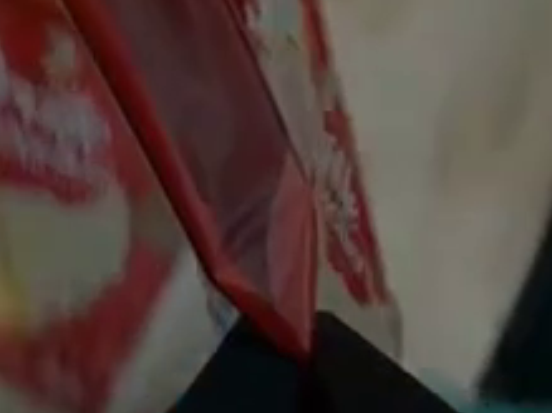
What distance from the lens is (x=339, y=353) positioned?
0.090m

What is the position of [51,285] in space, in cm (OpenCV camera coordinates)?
(-7.2, 2.6, 25.8)

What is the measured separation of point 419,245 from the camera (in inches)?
14.97

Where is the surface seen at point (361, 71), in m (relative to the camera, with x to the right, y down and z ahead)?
(0.034, -0.055, 0.336)

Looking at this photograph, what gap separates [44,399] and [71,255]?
0.164 ft

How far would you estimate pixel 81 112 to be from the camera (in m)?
0.253

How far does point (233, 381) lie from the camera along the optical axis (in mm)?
81

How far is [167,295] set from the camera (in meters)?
0.298

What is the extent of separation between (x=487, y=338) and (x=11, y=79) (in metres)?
0.286

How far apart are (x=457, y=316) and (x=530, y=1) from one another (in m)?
0.155

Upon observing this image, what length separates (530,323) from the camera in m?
0.441

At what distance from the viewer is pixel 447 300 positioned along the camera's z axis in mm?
400

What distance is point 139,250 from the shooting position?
0.920 ft

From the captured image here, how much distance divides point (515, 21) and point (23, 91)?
0.245 metres

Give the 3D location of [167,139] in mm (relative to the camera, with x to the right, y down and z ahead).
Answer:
(-12, -7, 86)

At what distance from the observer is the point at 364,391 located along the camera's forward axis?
0.262 ft

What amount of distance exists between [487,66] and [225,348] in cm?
32.0
